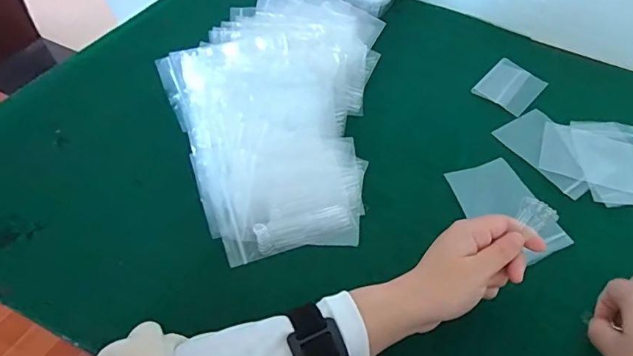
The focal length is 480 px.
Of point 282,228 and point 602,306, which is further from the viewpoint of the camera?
point 282,228

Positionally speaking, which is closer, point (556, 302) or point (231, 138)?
point (556, 302)

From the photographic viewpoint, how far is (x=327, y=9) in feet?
1.938

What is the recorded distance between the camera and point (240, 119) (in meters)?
0.469

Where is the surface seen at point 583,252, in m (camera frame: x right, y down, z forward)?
(0.255, 0.072, 0.426)

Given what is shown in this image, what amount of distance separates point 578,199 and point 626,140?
0.116 meters

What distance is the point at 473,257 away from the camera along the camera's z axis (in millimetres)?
349

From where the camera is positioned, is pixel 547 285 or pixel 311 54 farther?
pixel 311 54

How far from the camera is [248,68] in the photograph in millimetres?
496

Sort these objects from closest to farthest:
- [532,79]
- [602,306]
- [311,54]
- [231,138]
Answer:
[602,306] < [231,138] < [311,54] < [532,79]

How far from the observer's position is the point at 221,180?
457 mm

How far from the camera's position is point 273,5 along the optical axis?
59.0 cm

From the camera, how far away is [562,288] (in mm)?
405

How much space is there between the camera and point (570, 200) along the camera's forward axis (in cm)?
46.5

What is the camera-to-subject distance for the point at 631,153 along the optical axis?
49.6 cm

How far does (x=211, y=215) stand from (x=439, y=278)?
0.711ft

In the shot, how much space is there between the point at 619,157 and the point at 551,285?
193 millimetres

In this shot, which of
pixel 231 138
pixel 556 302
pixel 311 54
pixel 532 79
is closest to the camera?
pixel 556 302

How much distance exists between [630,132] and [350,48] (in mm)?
341

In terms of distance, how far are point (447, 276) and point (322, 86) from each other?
0.245 meters

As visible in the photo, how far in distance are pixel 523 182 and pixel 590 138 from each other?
113 mm

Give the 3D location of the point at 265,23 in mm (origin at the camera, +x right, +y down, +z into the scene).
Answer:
(-56, -176, 560)

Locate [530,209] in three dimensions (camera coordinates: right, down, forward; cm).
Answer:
(16.9, 2.5, 35.8)
